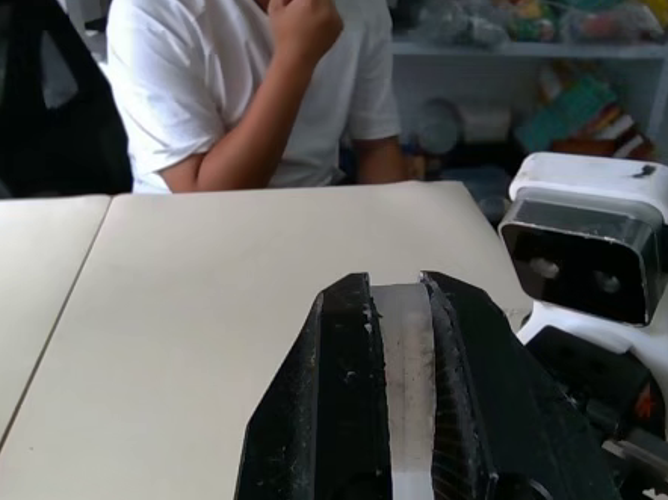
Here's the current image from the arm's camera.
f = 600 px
The direct distance between the white plunger at x=410, y=367 and the person at x=251, y=53 works out to 32.6 in.
The nearer to the camera, of the white plunger at x=410, y=367 and the person at x=251, y=53, is the white plunger.
Comparing the spot at pixel x=658, y=18 and the spot at pixel x=21, y=76, the more distant object is the spot at pixel x=658, y=18.
The distance of the spot at pixel x=274, y=18 from the spot at pixel x=543, y=361 is about 26.2 in.
The z-distance from the camera to the spot at pixel x=38, y=416 is 14.5 in.
Measured from the camera, the farther of the spot at pixel x=543, y=361 and the spot at pixel x=476, y=5 is the spot at pixel x=476, y=5.
